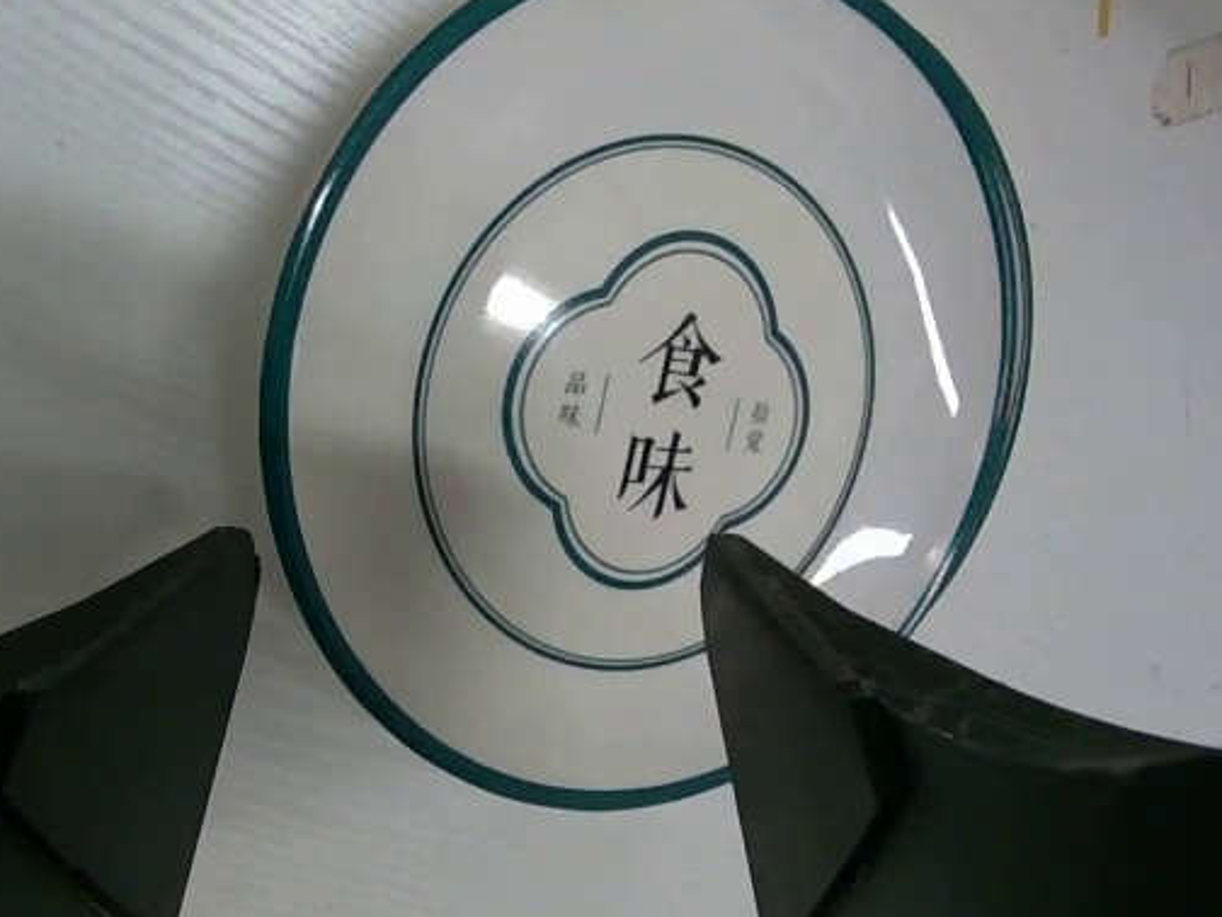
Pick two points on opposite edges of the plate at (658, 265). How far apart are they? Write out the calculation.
Physical size ≈ 19.3 cm
Edge pixels: (307, 620), (968, 95)
Size in the image = sqrt((968 - 307)^2 + (620 - 95)^2) = 844 px
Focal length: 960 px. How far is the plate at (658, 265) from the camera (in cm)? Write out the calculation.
Distance = focal length * physical size / size in the image = 960 * 19.3 / 844 = 22.0 cm
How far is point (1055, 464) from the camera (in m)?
0.275
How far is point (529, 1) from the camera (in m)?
0.185
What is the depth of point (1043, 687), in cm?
29.9
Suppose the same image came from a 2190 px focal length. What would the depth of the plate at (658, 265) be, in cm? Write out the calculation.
Distance = focal length * physical size / size in the image = 2190 * 19.3 / 844 = 50.1 cm
